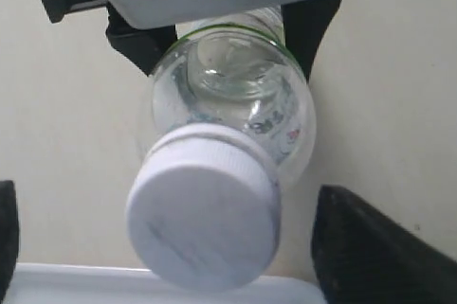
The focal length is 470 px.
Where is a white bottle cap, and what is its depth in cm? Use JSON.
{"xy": [202, 211], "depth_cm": 10.4}
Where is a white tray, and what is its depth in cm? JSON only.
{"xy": [55, 303], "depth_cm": 38.2}
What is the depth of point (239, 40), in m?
0.176
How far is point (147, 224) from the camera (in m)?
0.110
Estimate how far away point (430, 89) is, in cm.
29.4
